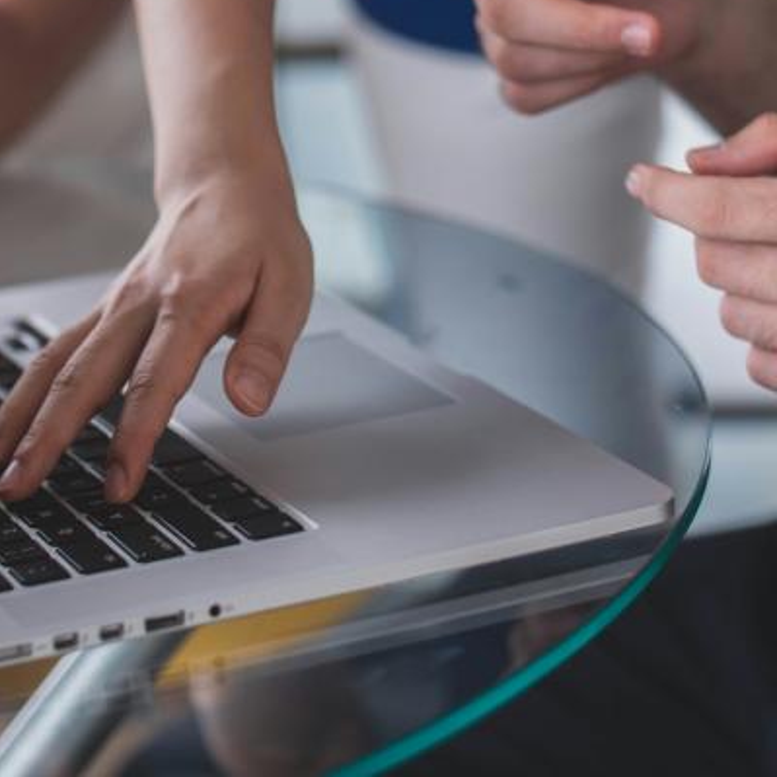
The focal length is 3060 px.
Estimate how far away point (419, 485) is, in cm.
89.0
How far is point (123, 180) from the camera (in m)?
1.253
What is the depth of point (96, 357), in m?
0.923
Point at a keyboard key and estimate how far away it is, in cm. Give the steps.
Position in the image: (195, 526)
Opposite edges: (156, 511), (236, 544)
Size in the image = sqrt((236 - 156)^2 + (544 - 511)^2) = 87 px
Real size: about 2.4 cm
Distance = focal length * real size / size in the image = 3060 * 2.4 / 87 = 84.4 cm
